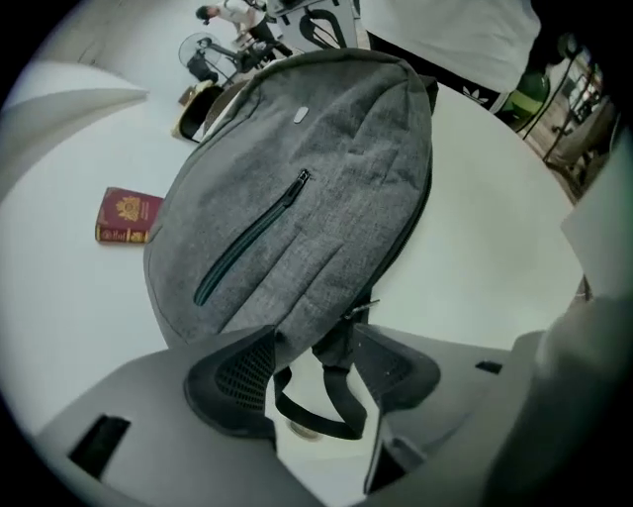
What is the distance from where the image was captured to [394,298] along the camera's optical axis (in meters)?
0.13

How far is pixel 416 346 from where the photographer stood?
5.6 centimetres

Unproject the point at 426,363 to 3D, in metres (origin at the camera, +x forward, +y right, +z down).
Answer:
(0.043, 0.044, 0.044)

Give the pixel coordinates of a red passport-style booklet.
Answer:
[128, 215]

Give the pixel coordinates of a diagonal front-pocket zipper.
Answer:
(251, 238)

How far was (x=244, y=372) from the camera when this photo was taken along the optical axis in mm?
55

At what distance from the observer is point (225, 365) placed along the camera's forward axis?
45 millimetres

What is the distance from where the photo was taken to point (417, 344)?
57 millimetres

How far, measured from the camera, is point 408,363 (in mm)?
46

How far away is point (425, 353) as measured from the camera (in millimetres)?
49

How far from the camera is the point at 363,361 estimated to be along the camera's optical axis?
0.256ft
